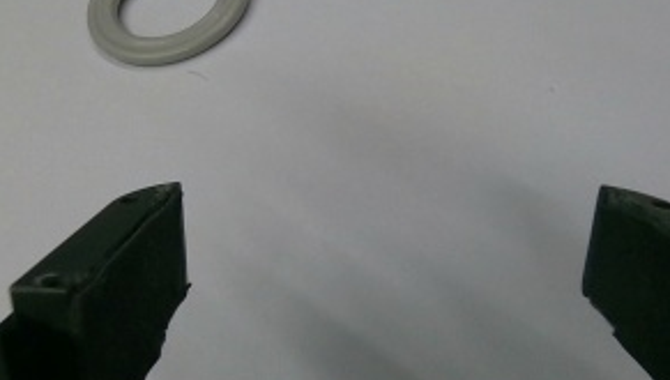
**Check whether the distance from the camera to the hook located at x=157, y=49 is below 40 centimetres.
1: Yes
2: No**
1

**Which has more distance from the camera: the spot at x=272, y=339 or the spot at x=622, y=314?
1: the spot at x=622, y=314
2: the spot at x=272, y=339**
2

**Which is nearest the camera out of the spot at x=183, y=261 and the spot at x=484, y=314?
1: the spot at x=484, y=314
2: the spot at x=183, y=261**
2

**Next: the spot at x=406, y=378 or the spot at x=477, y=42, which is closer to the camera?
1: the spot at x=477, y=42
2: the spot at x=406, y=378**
2

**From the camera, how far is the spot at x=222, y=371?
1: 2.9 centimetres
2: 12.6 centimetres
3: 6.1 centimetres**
2

